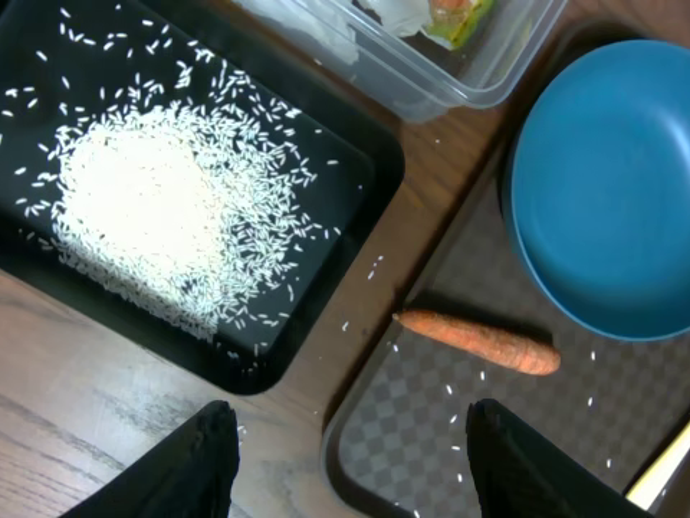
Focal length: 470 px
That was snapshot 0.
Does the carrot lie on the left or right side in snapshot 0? right
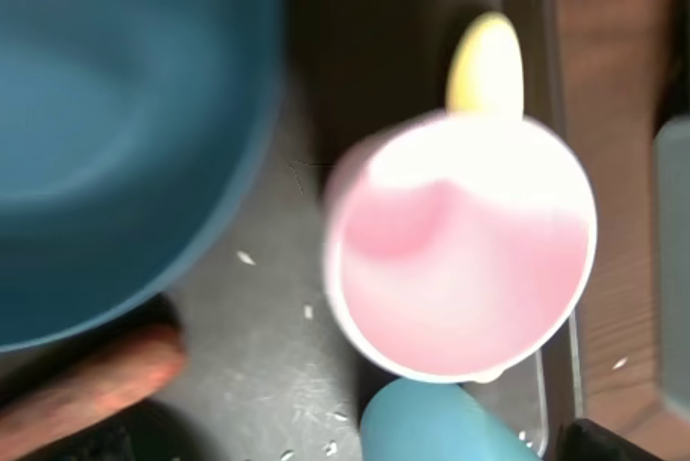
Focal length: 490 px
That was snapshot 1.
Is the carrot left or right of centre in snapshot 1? left
